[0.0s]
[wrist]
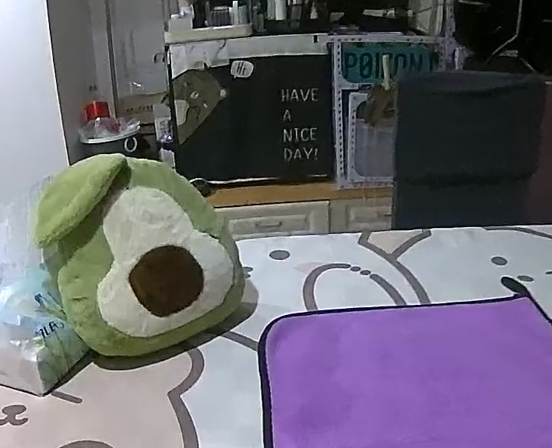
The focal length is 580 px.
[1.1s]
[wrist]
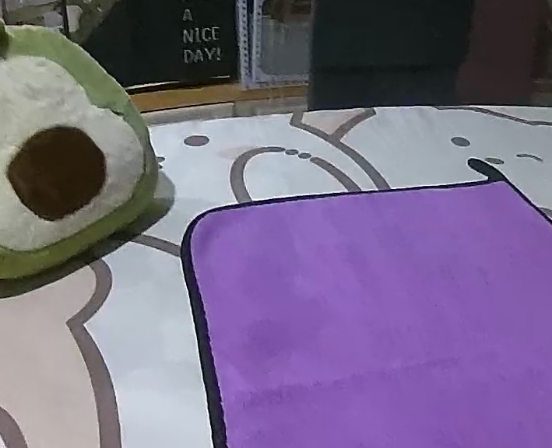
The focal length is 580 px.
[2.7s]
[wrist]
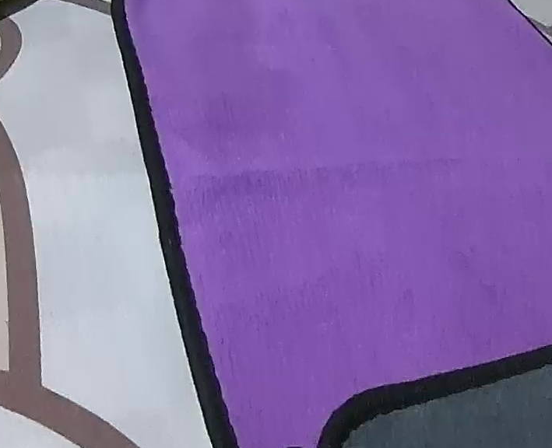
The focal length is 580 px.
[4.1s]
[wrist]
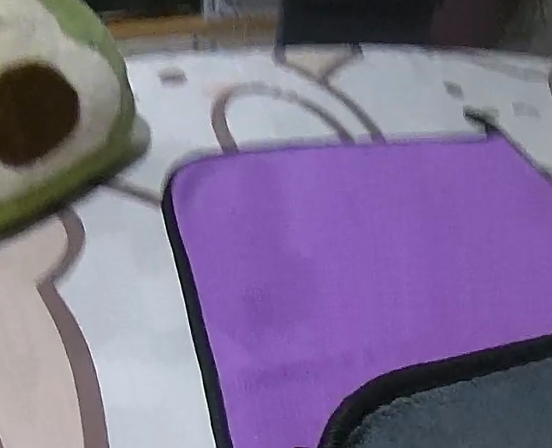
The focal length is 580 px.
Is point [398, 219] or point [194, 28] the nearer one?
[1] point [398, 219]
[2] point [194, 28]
[1]
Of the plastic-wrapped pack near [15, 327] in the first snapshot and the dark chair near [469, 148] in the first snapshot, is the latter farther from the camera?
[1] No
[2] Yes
[2]
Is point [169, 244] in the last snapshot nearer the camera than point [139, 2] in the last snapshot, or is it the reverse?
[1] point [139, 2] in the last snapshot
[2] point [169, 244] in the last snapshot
[2]
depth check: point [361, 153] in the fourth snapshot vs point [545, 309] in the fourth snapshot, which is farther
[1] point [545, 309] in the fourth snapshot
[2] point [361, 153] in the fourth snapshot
[2]
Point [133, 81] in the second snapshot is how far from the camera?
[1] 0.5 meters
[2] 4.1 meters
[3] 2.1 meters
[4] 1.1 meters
[3]
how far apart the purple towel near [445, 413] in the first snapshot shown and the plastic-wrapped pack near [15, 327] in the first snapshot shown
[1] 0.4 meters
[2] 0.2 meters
[1]
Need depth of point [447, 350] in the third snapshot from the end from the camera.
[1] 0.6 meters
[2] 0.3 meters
[2]
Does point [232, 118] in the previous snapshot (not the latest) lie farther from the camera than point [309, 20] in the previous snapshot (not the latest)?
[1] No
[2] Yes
[1]
